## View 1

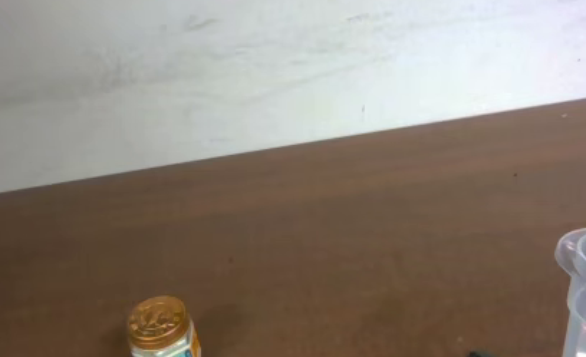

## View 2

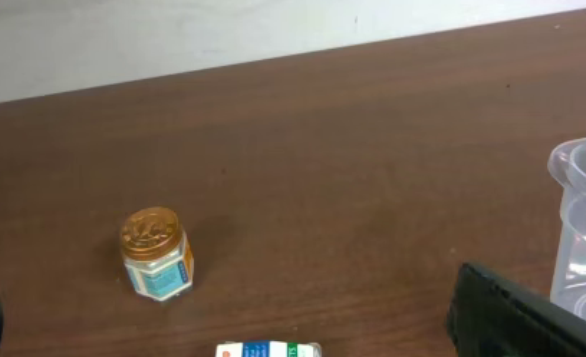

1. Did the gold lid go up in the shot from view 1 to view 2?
yes
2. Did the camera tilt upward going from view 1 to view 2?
no
